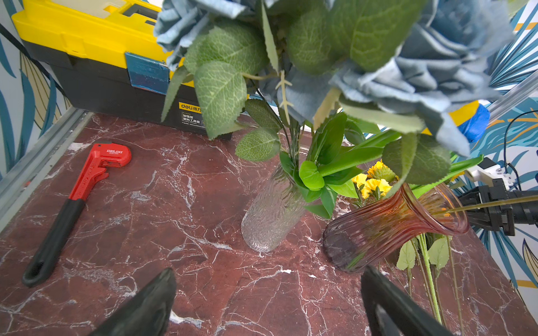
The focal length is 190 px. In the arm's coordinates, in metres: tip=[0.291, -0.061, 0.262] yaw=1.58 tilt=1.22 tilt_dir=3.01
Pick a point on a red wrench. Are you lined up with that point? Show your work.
Red wrench: pixel (107, 154)
Spot straight below the gripper: (204, 319)
Error right in the image ≈ -0.221 m
Error up in the image ≈ 0.215 m
Image right, in the arm's axes = (cos(yaw), sin(yaw)) = (cos(1.58), sin(1.58)) = (-0.009, 1.000)
Image up, in the arm's axes = (-sin(yaw), cos(yaw)) = (-1.000, -0.009)
Move = error right * image right + error up * image up = -0.221 * (-0.009, 1.000) + 0.215 * (-1.000, -0.009) = (-0.213, -0.223) m
Goal = tip + move = (0.291, -0.061) + (-0.213, -0.223) = (0.078, -0.284) m
Length of the move = sqrt((-0.213)^2 + (-0.223)^2) = 0.308 m
Lined up (within 0.02 m)? 0.308 >= 0.02, so no
